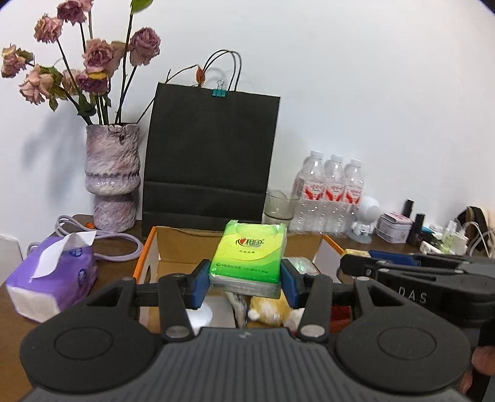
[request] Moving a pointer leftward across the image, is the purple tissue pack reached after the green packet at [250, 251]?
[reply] yes
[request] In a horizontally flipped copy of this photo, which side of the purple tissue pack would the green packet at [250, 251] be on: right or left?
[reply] left
